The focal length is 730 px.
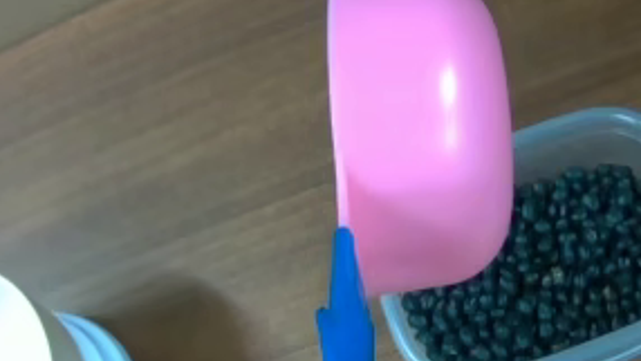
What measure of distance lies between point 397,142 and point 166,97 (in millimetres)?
443

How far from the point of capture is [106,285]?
502 mm

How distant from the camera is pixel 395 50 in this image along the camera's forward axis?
0.131 metres

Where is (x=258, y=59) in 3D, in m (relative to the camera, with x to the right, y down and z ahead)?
(-0.043, -0.087, 0.534)

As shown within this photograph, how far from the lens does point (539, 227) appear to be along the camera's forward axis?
0.375 metres

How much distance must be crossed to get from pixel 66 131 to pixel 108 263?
122mm

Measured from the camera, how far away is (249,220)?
48.4 centimetres

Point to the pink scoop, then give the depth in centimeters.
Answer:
(422, 122), 12.7 centimeters

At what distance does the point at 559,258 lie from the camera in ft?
1.201

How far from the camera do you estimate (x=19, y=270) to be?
0.533m

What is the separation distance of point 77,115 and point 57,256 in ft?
0.372

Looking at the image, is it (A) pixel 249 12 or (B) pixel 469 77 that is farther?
(A) pixel 249 12

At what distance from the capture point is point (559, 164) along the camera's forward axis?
1.244 feet

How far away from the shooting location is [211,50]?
0.552 metres

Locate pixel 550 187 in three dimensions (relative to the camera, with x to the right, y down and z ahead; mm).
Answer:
(124, 4, 385)

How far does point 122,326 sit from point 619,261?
1.034 ft

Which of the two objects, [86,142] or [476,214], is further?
[86,142]

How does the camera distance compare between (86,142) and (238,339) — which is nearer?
(238,339)
